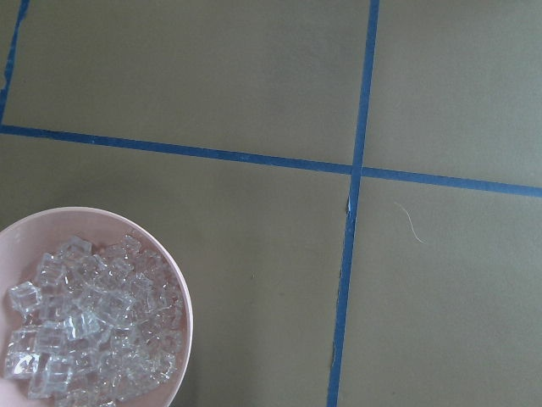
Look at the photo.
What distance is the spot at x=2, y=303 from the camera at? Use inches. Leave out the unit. 14.3
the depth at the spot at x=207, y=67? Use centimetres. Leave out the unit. 44.0
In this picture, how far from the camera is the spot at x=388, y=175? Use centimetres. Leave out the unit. 42.0
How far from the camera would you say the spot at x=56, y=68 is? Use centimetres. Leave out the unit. 44.5
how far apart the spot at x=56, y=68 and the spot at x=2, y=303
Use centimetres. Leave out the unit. 26.0
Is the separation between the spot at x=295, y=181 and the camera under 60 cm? Yes.
